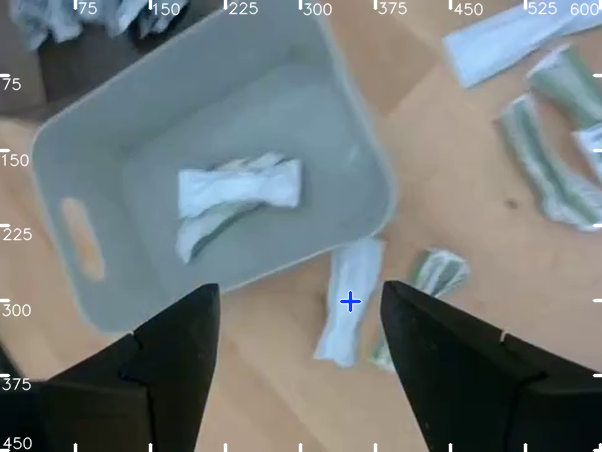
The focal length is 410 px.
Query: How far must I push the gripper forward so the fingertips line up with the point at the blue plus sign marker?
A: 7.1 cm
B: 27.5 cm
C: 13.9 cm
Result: C
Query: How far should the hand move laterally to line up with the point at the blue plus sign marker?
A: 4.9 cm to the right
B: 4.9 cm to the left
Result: A
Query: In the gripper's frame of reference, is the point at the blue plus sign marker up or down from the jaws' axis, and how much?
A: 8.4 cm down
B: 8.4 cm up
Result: A
